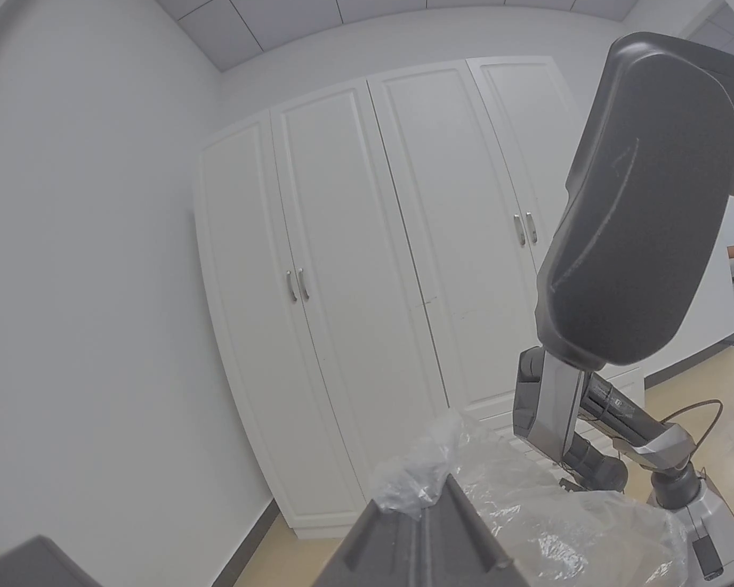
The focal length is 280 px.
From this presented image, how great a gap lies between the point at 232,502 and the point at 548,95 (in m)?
2.161

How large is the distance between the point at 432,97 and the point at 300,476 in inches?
60.48

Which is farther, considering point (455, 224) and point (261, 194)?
point (261, 194)

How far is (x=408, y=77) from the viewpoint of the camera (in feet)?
3.073

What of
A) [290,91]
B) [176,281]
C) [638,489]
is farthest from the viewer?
[290,91]

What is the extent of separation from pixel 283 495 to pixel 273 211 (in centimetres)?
111.5

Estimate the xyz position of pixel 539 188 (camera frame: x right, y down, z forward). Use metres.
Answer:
(0.592, -0.390, 0.837)

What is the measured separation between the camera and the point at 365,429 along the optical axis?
0.901 meters

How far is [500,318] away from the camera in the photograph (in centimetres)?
84.2

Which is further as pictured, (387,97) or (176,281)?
(176,281)

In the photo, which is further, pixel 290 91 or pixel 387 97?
pixel 290 91

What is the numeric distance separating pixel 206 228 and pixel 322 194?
0.500 meters

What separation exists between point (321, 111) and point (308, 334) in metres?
0.847

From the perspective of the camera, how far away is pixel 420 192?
906mm

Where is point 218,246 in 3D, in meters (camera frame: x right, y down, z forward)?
(-0.579, -0.187, 1.038)

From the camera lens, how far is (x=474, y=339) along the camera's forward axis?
2.802ft

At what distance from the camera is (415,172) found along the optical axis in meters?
0.912

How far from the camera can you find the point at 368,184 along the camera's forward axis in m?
0.938

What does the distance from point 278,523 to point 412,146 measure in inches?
70.36

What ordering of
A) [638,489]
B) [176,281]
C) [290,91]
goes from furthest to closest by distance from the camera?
[290,91] → [176,281] → [638,489]

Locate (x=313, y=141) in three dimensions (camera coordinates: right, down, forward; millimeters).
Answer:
(-212, -568, 985)

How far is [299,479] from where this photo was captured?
943mm

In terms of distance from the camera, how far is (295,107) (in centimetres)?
101.0
